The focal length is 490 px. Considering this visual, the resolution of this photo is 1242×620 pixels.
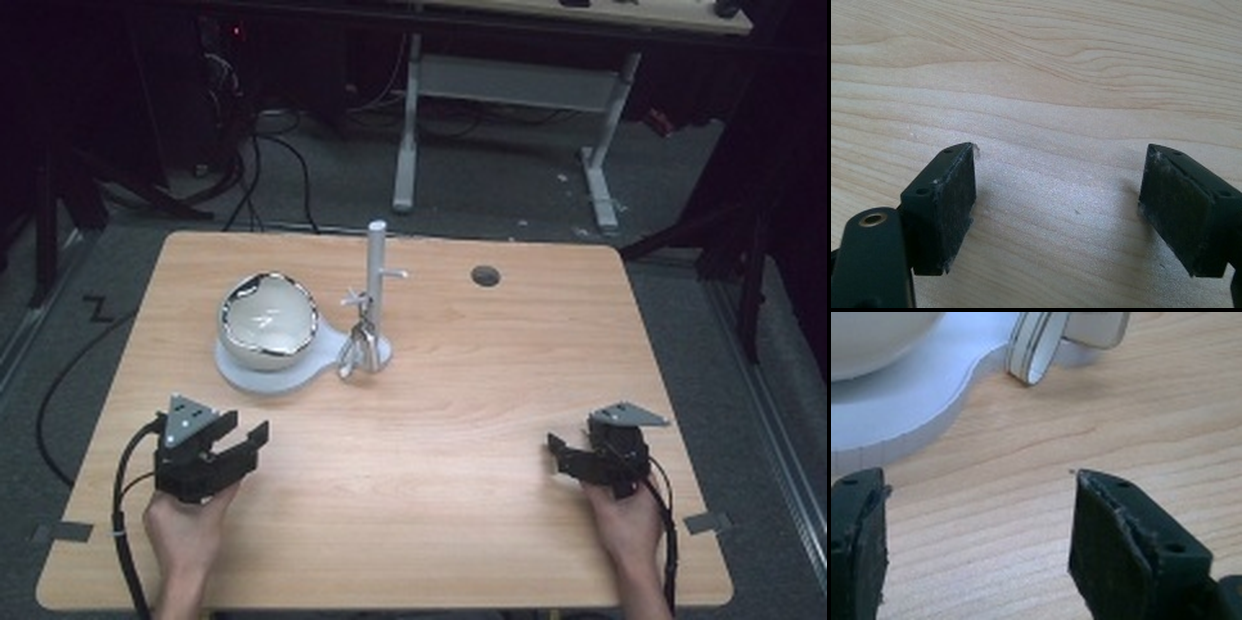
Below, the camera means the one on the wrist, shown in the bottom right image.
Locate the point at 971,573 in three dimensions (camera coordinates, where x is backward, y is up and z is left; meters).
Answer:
(-0.183, -0.041, 0.025)

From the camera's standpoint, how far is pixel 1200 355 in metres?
0.33

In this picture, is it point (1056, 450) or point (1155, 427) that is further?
point (1155, 427)

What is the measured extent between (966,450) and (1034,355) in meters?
0.07

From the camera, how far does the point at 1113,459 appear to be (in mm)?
248

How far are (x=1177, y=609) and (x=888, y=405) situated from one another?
0.539 ft

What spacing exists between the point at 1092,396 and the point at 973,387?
0.07 metres

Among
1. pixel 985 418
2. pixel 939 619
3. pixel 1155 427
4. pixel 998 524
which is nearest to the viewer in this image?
pixel 939 619

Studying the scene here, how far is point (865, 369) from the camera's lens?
19.0cm

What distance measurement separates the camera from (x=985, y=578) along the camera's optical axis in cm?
18.3

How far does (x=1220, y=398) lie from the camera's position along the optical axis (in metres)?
0.31

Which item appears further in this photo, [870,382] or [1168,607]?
[870,382]

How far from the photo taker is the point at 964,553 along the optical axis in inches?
7.40

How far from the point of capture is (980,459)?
0.730ft

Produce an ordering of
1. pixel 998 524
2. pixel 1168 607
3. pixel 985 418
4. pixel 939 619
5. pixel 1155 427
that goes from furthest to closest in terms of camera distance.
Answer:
pixel 1155 427 → pixel 985 418 → pixel 998 524 → pixel 939 619 → pixel 1168 607

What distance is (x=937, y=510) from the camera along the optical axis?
0.645 feet

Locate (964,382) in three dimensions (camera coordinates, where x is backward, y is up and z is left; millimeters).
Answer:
(-234, 40, 35)

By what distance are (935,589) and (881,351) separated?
94mm

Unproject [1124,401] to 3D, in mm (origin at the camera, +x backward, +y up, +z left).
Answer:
(-282, 35, -46)

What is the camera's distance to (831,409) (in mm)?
199

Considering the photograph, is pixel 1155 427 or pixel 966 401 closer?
pixel 966 401

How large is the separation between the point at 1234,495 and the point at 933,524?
0.15 m

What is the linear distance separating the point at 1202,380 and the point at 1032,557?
0.18m
